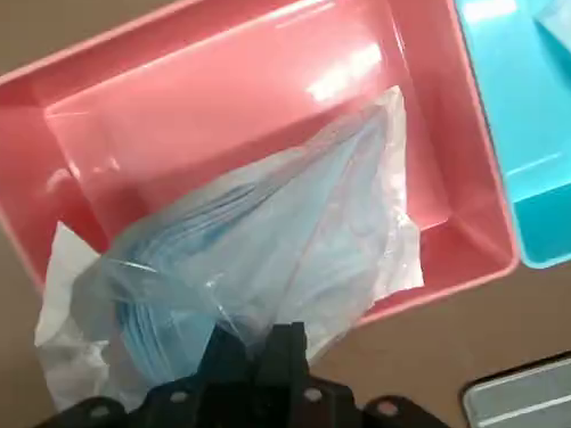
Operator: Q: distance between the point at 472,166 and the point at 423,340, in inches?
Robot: 7.9 in or so.
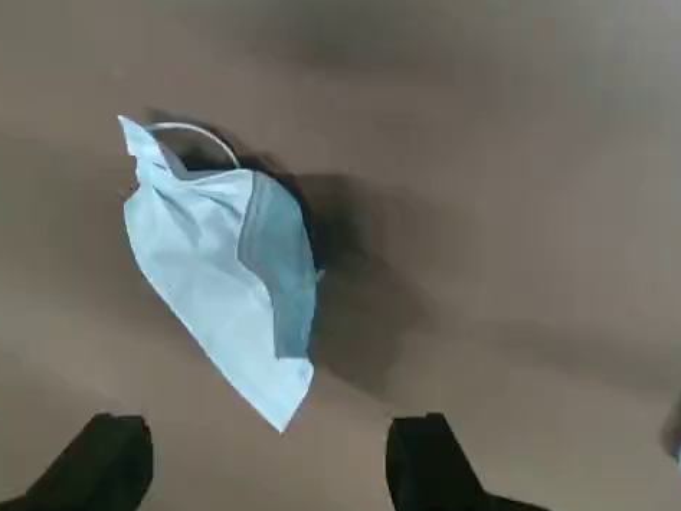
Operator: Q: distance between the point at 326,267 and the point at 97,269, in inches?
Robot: 6.6 in or so.
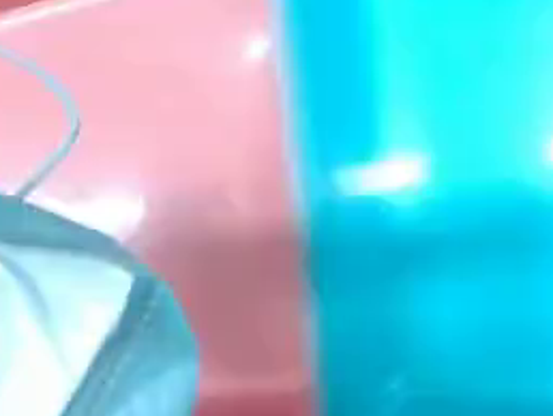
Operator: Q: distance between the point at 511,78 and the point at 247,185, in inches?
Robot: 5.2 in or so.
